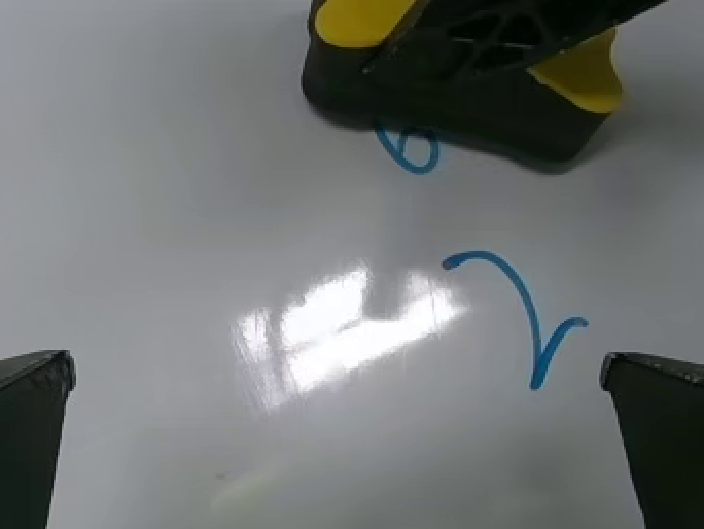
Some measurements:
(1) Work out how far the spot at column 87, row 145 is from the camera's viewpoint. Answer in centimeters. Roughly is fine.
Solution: 17 centimeters
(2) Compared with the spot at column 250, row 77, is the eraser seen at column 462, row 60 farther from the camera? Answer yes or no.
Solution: No
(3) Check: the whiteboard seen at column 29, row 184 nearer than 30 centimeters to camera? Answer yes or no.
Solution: Yes
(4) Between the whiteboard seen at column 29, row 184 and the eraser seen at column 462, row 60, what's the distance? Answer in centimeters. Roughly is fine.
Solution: 9 centimeters
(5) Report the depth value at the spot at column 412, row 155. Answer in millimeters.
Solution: 187 millimeters
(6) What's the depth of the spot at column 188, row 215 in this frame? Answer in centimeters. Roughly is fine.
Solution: 17 centimeters
